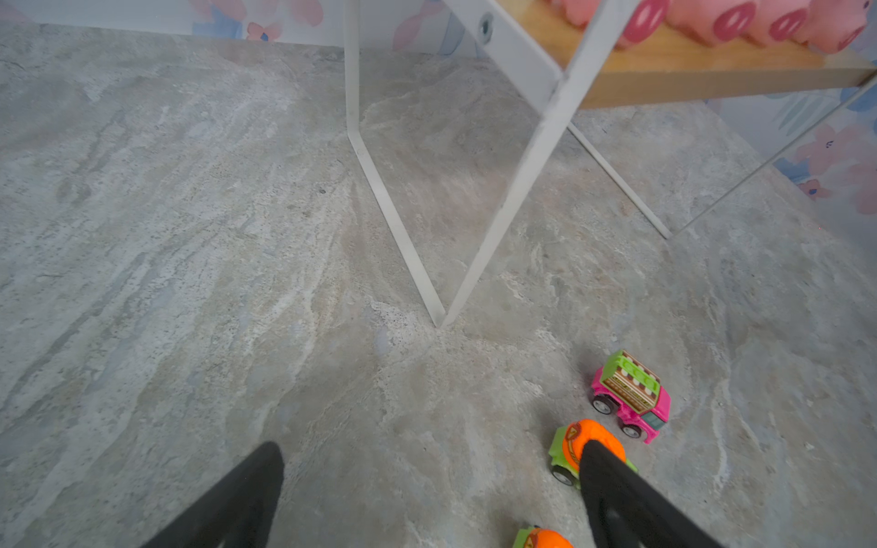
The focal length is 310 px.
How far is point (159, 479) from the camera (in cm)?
14.9
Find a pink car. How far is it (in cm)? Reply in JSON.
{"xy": [631, 394], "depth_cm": 19.6}
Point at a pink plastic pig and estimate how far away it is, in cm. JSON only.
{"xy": [717, 21], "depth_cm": 12.2}
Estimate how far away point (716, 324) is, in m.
0.287
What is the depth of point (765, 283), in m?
0.335
